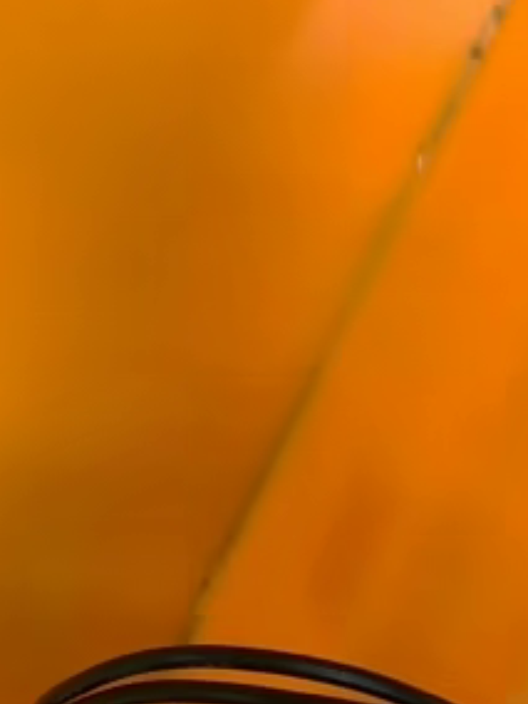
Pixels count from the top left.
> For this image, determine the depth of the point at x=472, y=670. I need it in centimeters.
13.8 centimeters.
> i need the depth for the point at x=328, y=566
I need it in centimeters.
17.0 centimeters.
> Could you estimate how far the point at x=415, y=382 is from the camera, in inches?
6.4 inches.
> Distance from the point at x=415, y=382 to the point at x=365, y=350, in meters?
0.015 meters.
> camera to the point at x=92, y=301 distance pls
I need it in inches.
6.2 inches.
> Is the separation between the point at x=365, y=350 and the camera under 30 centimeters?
Yes.
